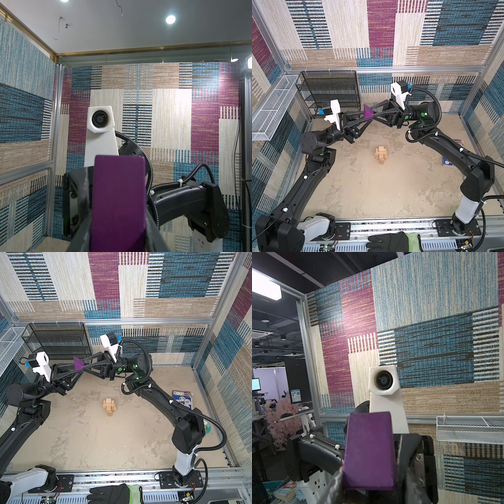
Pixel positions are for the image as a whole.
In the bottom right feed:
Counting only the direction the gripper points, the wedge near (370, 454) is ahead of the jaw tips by 0.8 centimeters.
